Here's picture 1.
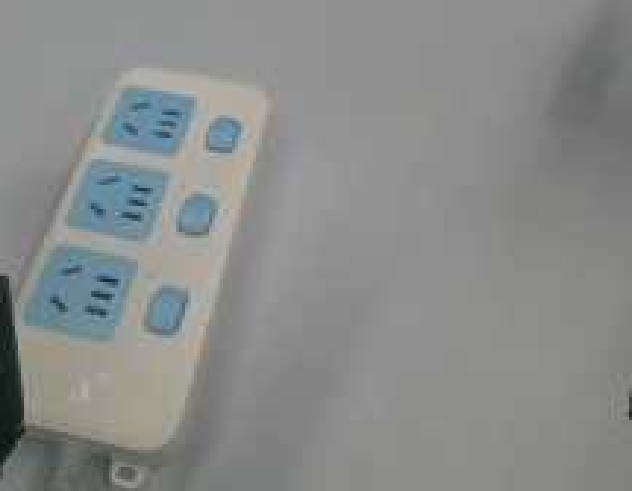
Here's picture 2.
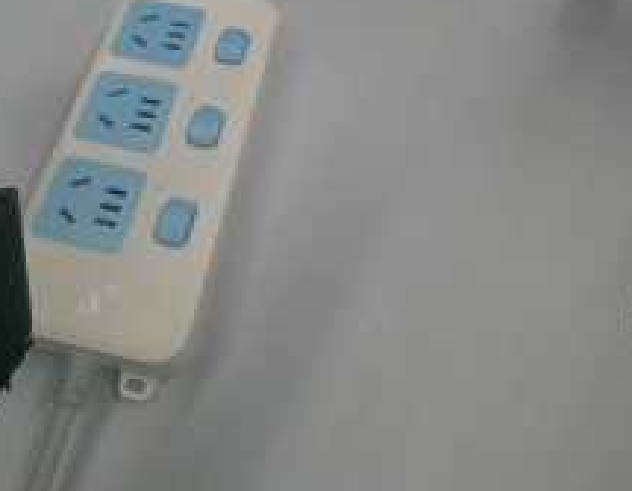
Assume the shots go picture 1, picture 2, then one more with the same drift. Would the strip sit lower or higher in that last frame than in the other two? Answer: higher
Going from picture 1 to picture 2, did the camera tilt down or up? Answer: down
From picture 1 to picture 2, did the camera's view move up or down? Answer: down
